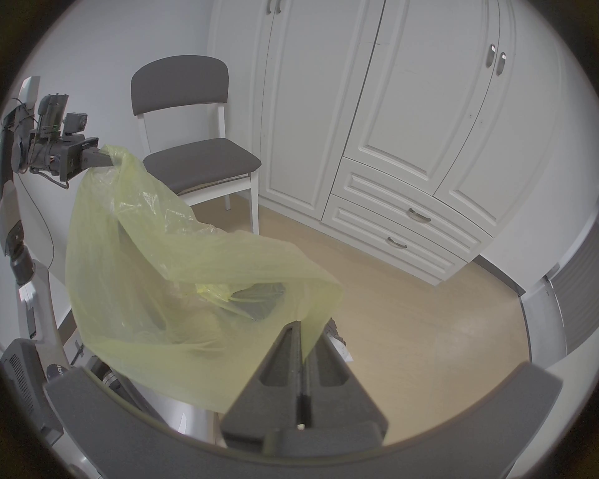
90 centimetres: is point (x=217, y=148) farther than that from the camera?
No
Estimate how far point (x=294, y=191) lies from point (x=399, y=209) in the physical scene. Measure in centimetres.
Straight line: 51.1 centimetres.
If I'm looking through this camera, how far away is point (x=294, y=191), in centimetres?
81.8 centimetres.
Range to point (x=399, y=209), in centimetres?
About 62.1 centimetres.
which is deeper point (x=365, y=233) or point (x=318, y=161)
Probably point (x=365, y=233).
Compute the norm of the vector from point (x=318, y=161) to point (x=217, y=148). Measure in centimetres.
About 41.3 centimetres.
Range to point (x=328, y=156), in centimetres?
I'd say 62.3 centimetres.
